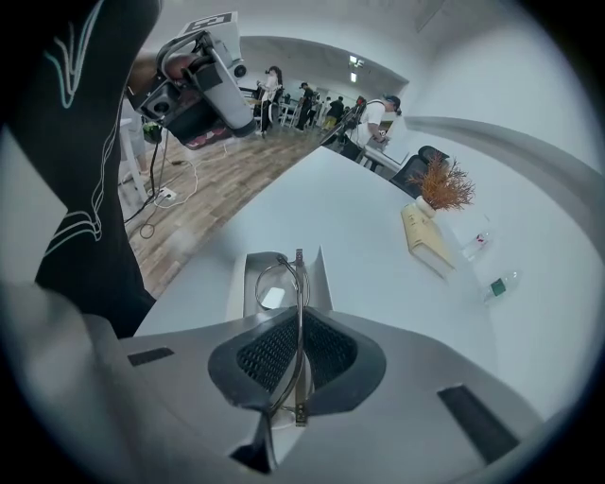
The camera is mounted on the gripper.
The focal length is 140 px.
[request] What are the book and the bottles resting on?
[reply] They are on a smooth white table.
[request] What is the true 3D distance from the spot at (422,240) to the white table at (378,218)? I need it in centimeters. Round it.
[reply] Around 12 centimeters
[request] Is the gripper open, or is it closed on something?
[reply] Closed on some glasses
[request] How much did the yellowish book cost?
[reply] Can't tell from the photo
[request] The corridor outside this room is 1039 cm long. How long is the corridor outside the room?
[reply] 1039 cm
